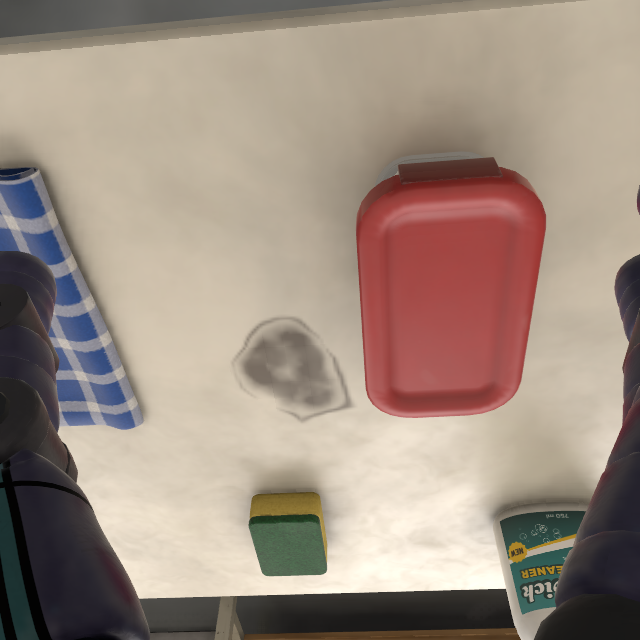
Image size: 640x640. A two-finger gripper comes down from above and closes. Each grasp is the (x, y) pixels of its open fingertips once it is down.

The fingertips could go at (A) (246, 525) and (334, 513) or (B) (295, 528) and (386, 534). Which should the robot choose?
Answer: A

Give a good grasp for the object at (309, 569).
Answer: [[247, 528], [335, 525]]

